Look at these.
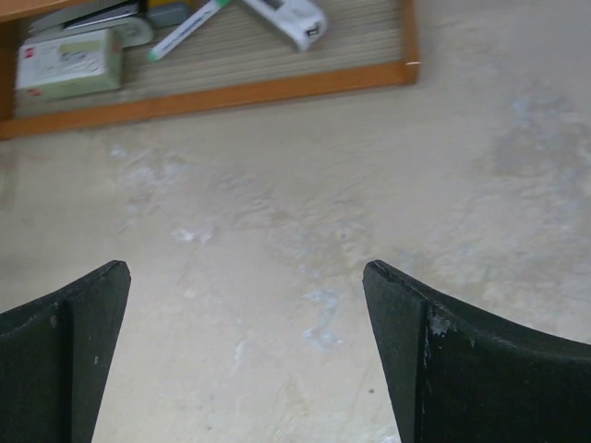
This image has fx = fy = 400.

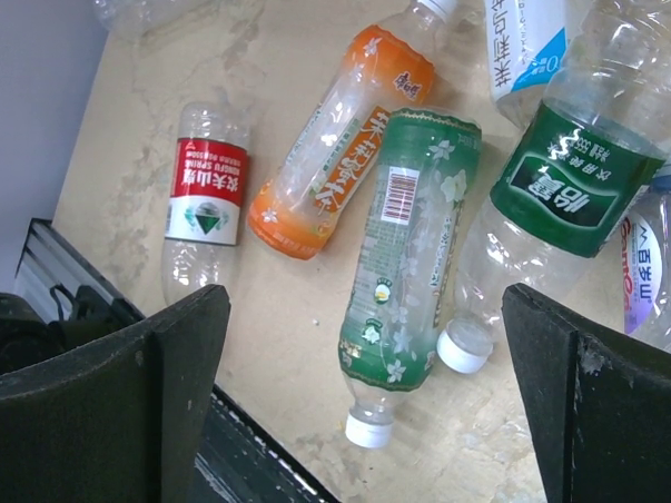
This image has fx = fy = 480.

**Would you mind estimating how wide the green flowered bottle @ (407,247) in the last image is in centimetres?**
It measures about 5.5 cm.

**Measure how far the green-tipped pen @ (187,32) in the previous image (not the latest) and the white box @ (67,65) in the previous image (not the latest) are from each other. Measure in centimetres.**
Close to 13.3 cm.

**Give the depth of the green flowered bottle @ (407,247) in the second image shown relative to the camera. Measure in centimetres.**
About 29.2 cm.

